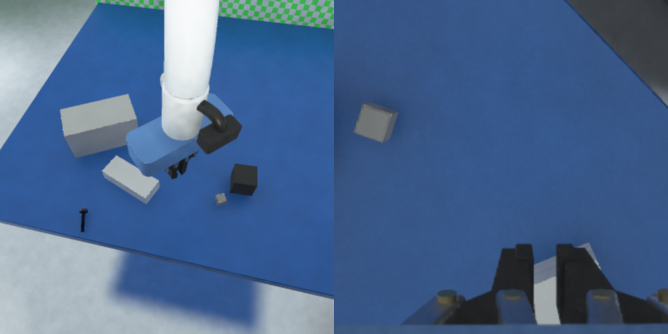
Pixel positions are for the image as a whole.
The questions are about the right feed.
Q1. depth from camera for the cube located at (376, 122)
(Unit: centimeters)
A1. 31.4 cm

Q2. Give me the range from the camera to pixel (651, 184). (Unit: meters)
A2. 0.337 m

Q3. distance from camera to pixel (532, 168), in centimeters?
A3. 33.7 cm

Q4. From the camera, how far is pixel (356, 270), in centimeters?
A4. 35.4 cm

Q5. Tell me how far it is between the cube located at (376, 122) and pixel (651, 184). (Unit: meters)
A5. 0.197 m

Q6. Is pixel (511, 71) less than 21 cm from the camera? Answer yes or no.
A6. no

